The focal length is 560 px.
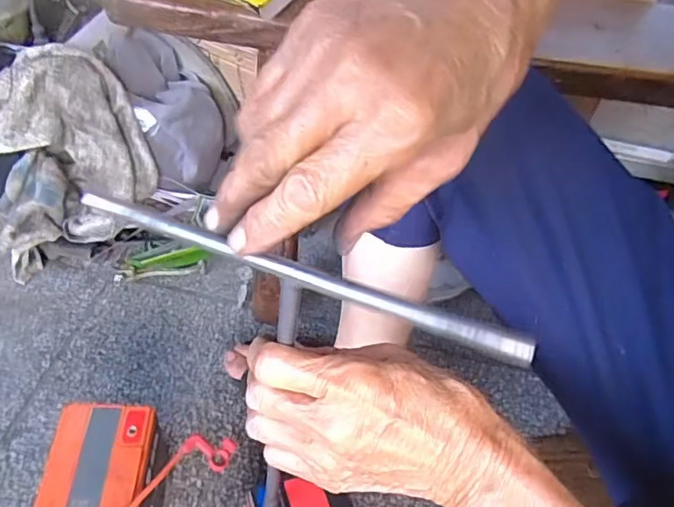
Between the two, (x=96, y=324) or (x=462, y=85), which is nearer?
(x=462, y=85)

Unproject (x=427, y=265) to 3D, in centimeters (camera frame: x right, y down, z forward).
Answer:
(7.8, 1.1, 49.6)

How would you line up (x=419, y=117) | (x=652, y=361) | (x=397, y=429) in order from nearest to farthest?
1. (x=419, y=117)
2. (x=397, y=429)
3. (x=652, y=361)

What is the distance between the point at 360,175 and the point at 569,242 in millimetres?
234

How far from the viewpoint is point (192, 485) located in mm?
600

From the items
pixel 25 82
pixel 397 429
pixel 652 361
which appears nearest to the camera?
pixel 397 429

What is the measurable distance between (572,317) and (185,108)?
2.005 ft

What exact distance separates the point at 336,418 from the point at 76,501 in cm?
28.1

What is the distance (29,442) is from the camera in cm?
61.0

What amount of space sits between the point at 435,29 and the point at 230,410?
0.561 m

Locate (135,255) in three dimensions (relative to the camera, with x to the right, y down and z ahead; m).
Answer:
(-0.290, 0.003, 0.798)

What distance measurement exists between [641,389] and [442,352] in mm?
405

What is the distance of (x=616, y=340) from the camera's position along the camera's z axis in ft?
1.212

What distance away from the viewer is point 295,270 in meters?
0.235

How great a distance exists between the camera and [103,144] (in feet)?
2.569

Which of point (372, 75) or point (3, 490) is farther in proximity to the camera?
point (3, 490)

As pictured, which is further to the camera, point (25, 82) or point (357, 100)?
point (25, 82)

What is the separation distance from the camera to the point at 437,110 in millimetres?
192

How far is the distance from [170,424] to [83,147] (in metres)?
0.409

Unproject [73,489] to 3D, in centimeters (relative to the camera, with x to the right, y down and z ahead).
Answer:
(-20.6, 18.4, 42.2)

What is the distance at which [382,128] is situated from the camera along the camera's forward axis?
191 mm

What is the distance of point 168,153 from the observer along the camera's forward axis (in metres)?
0.835

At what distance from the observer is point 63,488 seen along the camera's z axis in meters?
0.424
